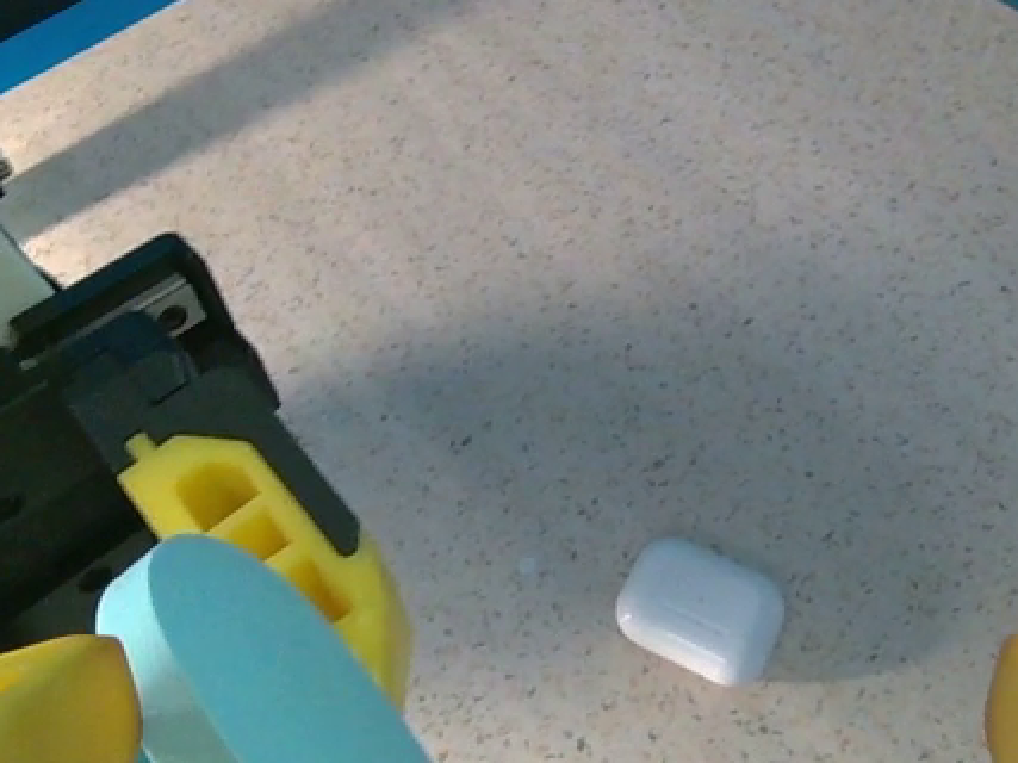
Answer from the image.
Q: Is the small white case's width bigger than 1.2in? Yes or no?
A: yes
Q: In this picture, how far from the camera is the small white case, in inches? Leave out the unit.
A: 13.6
